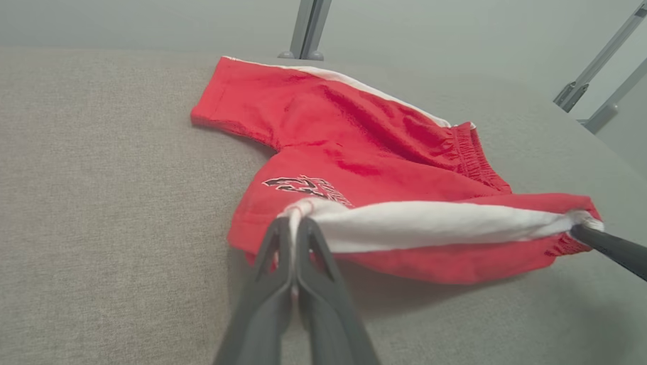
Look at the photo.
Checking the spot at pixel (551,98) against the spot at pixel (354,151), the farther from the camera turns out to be the spot at pixel (551,98).
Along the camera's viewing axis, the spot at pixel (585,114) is 122.3 cm out.
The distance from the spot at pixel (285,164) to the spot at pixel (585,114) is 133.6 cm.
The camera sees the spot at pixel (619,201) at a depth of 48.1 cm.
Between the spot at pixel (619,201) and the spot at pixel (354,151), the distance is 40.6 cm.
